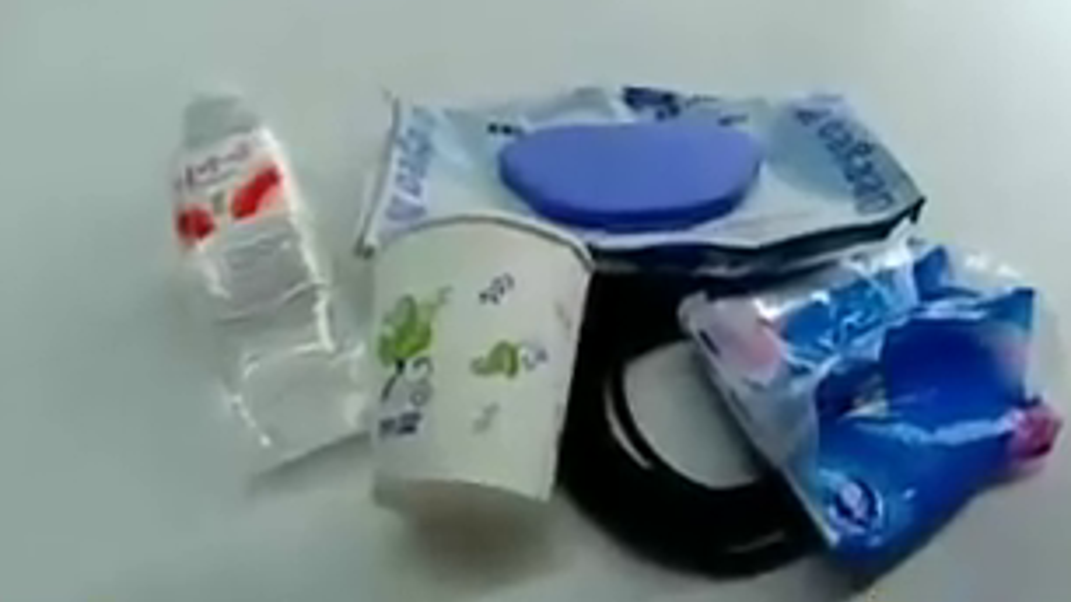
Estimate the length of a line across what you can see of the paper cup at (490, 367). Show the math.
Real size ≈ 5.9 cm
Opposite edges: (372, 367), (572, 367)
Size in pixels = 572 − 372 = 200 px
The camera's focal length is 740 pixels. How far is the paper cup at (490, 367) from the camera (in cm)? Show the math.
Depth = focal length × real size / size in pixels = 740 × 5.9 / 200 = 21.8 cm
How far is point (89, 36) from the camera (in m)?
0.436
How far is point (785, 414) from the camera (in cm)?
20.6
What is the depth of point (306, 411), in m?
0.238
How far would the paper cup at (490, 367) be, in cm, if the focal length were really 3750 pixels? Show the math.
Depth = focal length × real size / size in pixels = 3750 × 5.9 / 200 = 110.6 cm
